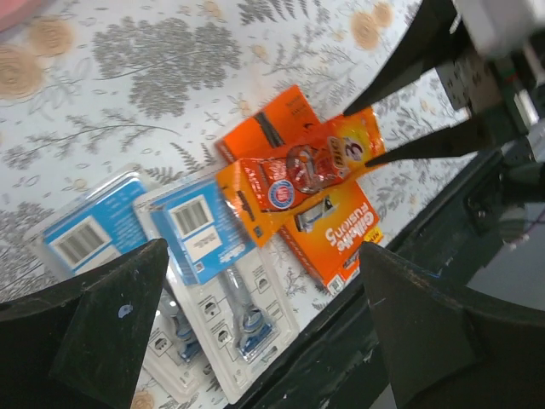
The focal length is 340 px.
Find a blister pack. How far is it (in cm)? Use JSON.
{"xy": [230, 294], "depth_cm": 29.6}
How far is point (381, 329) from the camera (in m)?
0.123
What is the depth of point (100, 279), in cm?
9.5
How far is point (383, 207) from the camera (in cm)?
41.3
